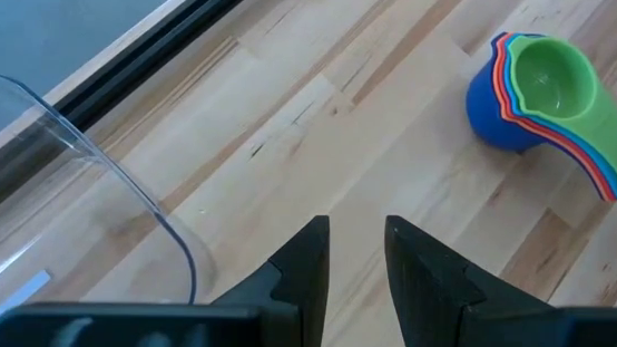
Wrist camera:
Query: What distance separates the spot at (224, 45) from the camera?
Result: approximately 31.5 centimeters
Query: What's the camera depth reading for the spot at (606, 288)?
Result: approximately 28.4 centimeters
Query: The spot at (575, 194) is how far from the camera?
Result: approximately 30.1 centimeters
Query: Estimate the distance between the camera and the spot at (444, 98).
Result: approximately 31.4 centimeters
